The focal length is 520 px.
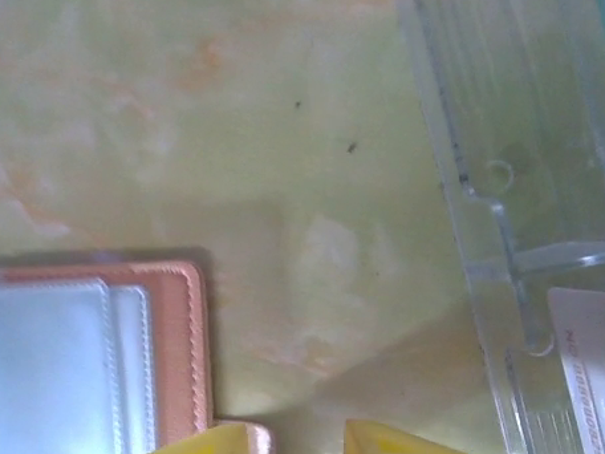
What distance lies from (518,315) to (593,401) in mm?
22

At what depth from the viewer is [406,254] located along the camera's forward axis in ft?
0.396

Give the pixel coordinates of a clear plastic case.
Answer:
(483, 97)

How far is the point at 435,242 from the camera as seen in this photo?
11.9 centimetres

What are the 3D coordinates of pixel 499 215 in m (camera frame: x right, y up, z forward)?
(0.044, 0.002, 0.116)

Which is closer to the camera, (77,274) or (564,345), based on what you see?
(564,345)

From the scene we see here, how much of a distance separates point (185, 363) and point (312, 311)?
1.43 inches

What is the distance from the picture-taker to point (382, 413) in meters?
0.122

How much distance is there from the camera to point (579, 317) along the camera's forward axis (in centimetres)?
10.5

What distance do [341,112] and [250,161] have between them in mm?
25

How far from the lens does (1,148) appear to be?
0.145 meters

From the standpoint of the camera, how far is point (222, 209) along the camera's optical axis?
13.0 centimetres

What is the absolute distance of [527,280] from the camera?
0.115 meters

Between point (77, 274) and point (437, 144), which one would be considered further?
point (77, 274)

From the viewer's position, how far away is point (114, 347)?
5.28 inches

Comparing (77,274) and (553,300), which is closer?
(553,300)

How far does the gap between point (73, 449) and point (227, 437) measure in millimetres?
78

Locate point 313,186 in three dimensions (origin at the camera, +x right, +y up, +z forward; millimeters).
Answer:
(3, 10, 125)
